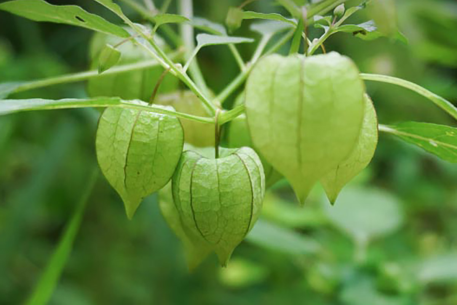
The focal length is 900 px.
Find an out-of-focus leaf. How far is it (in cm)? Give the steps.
Position in the image: (365, 213)
Opposite edges: (324, 210), (401, 215)
Span in pixels = sqrt((401 - 324)**2 + (215 - 210)**2) = 77 px
True span ~ 3.2 cm
Depth = focal length * true span / span in pixels = 900 * 3.2 / 77 = 37.4 cm
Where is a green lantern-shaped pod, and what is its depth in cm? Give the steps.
Position in the image: (304, 114)
Opposite edges: (300, 201), (308, 57)
Span in pixels = sqrt((308 - 300)**2 + (201 - 57)**2) = 144 px
True span ~ 3.1 cm
Depth = focal length * true span / span in pixels = 900 * 3.1 / 144 = 19.4 cm
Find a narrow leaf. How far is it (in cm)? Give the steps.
Position in the image: (281, 239)
Opposite edges: (250, 232), (319, 249)
Span in pixels = sqrt((319 - 250)**2 + (249 - 232)**2) = 71 px
True span ~ 2.7 cm
Depth = focal length * true span / span in pixels = 900 * 2.7 / 71 = 34.2 cm
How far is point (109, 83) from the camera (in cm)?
28.0
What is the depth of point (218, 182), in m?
0.218
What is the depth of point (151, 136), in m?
0.222
